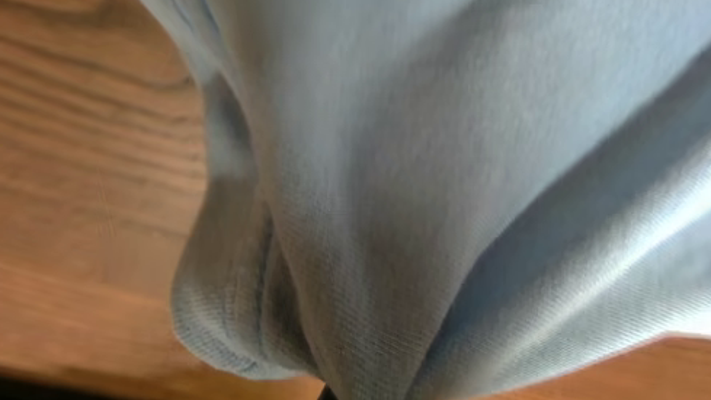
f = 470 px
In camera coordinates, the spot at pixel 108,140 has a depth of 6.5 in.
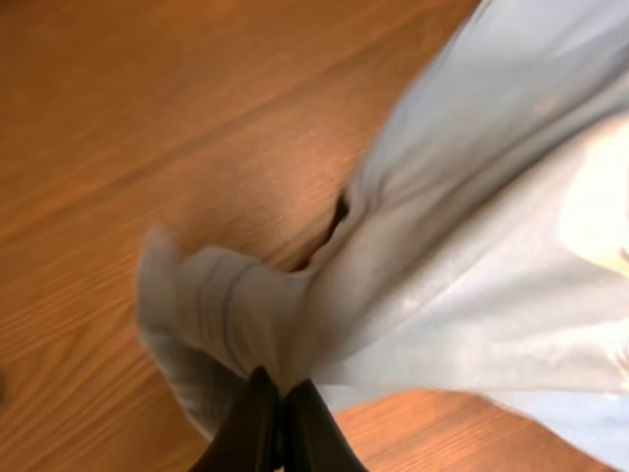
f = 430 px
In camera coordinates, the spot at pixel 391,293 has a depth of 12.1 in.
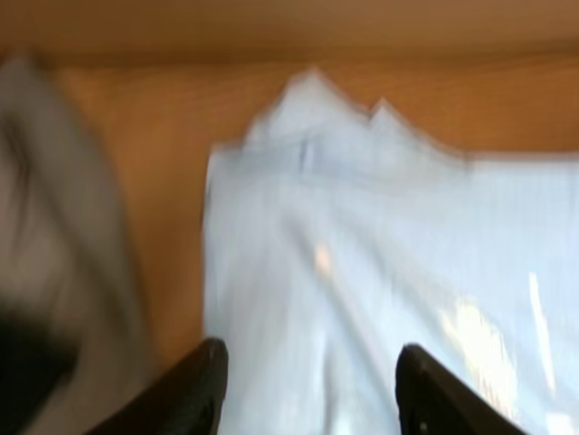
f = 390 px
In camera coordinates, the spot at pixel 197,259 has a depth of 11.9 in.
